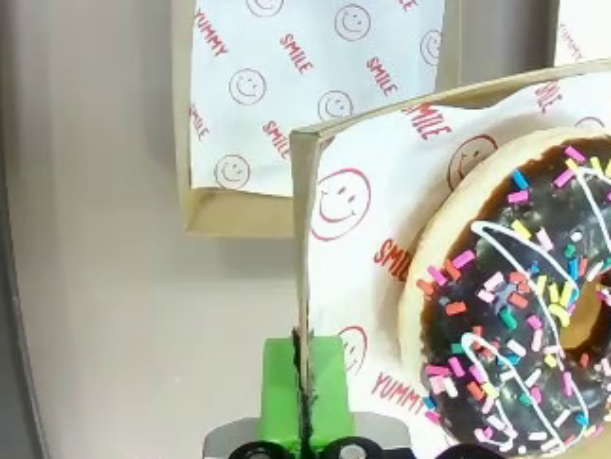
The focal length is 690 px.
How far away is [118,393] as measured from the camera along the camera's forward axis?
1.244 ft

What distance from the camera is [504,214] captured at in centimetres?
15.6

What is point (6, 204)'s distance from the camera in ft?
1.091

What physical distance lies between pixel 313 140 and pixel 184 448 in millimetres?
313

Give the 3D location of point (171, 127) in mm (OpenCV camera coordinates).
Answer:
(-67, -50, 334)

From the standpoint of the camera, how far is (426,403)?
177 millimetres

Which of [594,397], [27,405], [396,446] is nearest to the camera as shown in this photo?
[396,446]

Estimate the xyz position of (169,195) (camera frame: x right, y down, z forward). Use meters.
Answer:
(-0.070, -0.017, 0.345)

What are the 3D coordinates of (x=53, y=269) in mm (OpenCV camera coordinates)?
(-134, 23, 350)

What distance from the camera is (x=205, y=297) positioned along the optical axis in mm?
367

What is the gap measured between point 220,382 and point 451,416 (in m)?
0.233

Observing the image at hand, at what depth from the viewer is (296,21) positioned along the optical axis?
324 mm

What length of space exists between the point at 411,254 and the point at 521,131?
41 mm

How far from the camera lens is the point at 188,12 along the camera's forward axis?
315 mm

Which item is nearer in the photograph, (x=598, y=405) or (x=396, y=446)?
(x=396, y=446)

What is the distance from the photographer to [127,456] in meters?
0.395

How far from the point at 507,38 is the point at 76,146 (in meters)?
0.231

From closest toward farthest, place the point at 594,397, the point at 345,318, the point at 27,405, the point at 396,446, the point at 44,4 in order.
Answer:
the point at 396,446 → the point at 345,318 → the point at 594,397 → the point at 44,4 → the point at 27,405

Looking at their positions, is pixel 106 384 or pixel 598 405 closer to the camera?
pixel 598 405

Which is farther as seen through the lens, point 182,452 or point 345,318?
point 182,452

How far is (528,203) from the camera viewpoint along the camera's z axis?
15.7 cm

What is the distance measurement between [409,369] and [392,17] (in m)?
0.212
